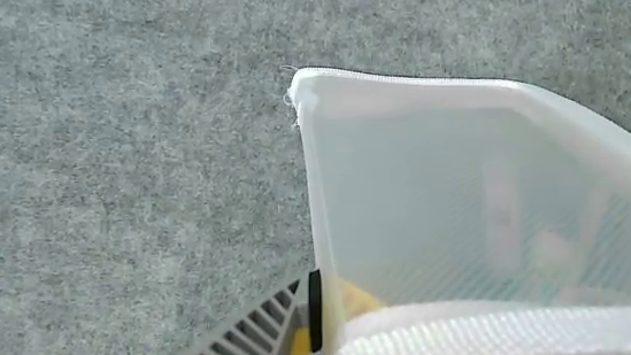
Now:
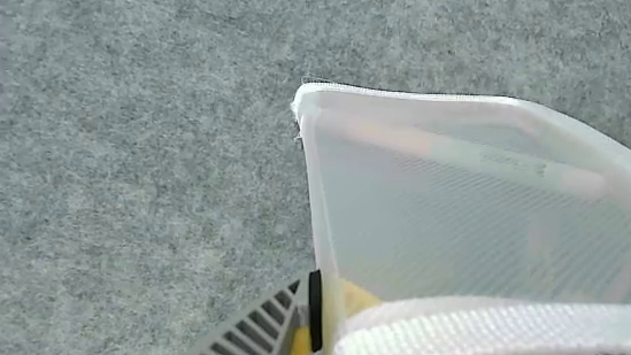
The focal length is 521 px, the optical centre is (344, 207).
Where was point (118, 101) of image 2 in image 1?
[50, 126]
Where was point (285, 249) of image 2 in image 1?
[245, 243]
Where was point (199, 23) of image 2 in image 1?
[116, 33]
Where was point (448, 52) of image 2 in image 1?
[375, 15]
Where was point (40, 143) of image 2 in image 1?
out of view
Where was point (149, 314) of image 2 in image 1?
[121, 332]
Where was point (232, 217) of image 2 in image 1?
[186, 221]
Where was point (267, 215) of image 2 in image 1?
[220, 212]
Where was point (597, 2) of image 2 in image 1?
out of view
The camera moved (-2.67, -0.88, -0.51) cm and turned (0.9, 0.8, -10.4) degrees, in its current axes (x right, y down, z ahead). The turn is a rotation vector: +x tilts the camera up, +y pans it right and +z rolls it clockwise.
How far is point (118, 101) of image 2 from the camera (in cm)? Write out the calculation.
Same point in image 1: (50, 126)
Lens distortion: small
Corrected for the turn = (50, 126) rotated by (-0.9, -0.8, 10.4) degrees = (60, 81)
Disparity in x = 60 − 118 = -58 px
Pixels from centre = 60 − 344 = -284 px
Depth = (focal length × move right − pixels from centre × move ahead) ÷ disparity = (521 × (-2.67) − (-284) × (-0.51)) ÷ (-58) = (-1391.07 − 144.84) ÷ (-58) = -1535.91 ÷ (-58) = 26.5 cm
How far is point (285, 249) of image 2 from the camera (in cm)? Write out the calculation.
Same point in image 1: (245, 243)
Lens distortion: small
Corrected for the turn = (245, 243) rotated by (-0.9, -0.8, 10.4) degrees = (232, 232)
Disparity in x = 232 − 285 = -53 px
Pixels from centre = 232 − 344 = -112 px
Depth = (focal length × move right − pixels from centre × move ahead) ÷ disparity = (521 × (-2.67) − (-112) × (-0.51)) ÷ (-53) = (-1391.07 − 57.12) ÷ (-53) = -1448.19 ÷ (-53) = 27.3 cm
